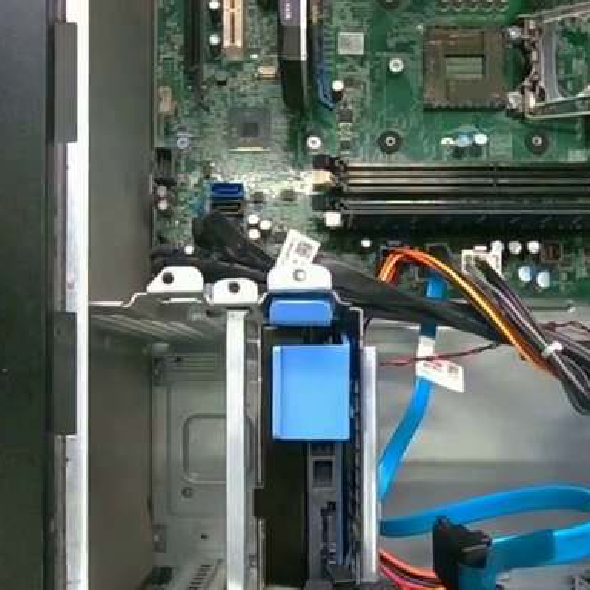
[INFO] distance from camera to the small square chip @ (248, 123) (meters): 0.31
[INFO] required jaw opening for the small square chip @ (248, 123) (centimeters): 2
